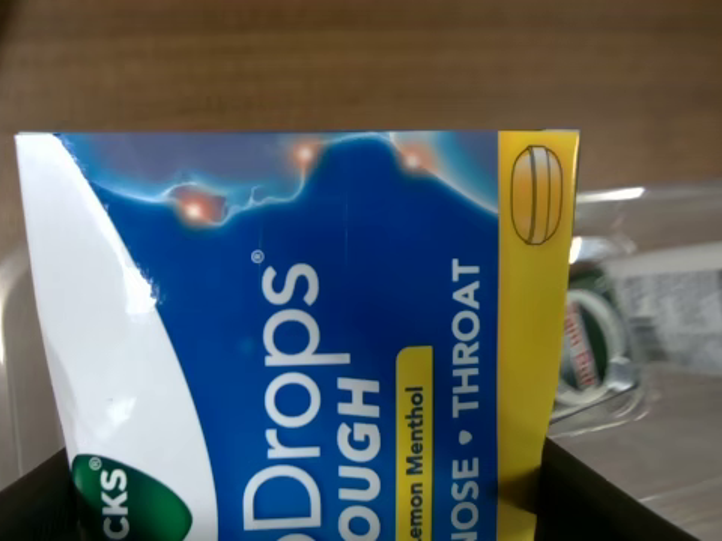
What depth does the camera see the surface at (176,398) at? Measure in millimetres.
In camera coordinates, the surface at (176,398) has a depth of 66 mm.
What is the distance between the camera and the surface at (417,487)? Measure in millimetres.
From the look of it, the surface at (417,487) is 72 mm from the camera.
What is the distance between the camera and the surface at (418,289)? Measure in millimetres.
The surface at (418,289) appears at a camera distance of 70 mm.
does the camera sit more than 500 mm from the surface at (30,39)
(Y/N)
N.
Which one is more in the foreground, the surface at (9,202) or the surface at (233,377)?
Between the surface at (233,377) and the surface at (9,202), the nearer to the camera turns out to be the surface at (233,377).
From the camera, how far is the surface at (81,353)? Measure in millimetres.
The camera is separated from the surface at (81,353) by 64 mm.
